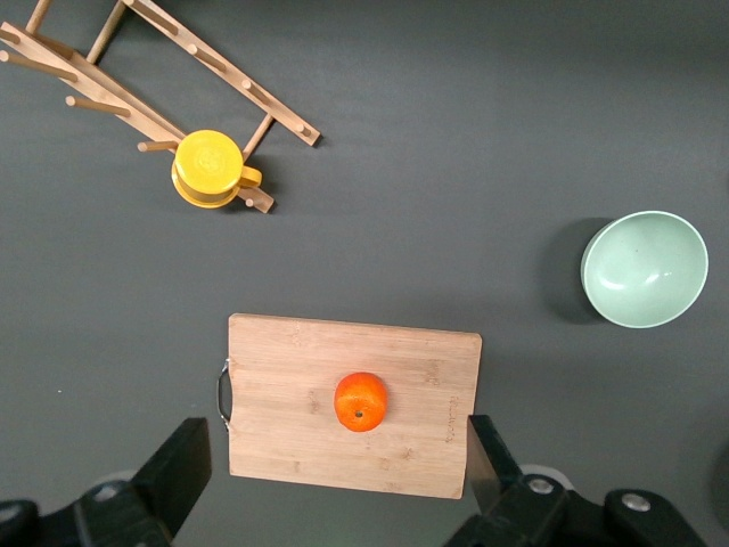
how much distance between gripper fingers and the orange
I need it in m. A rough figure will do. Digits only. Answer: 0.38
